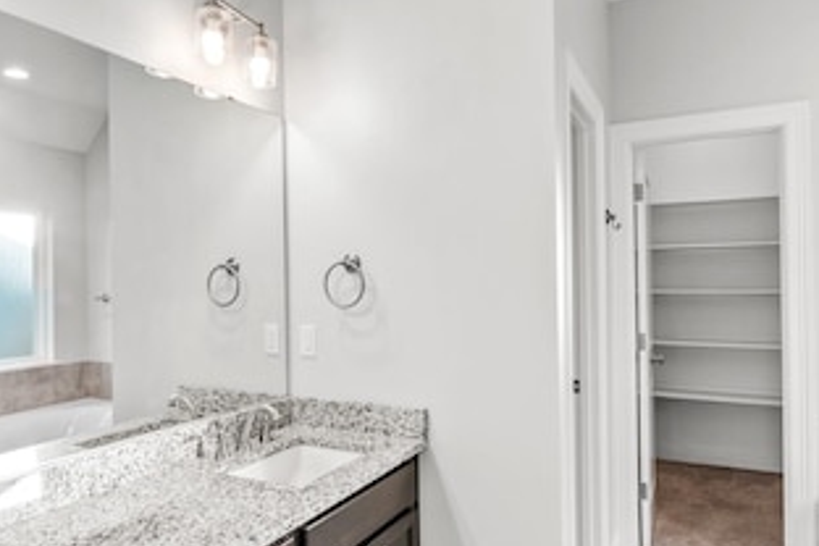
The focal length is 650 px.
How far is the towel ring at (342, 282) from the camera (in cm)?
234.4
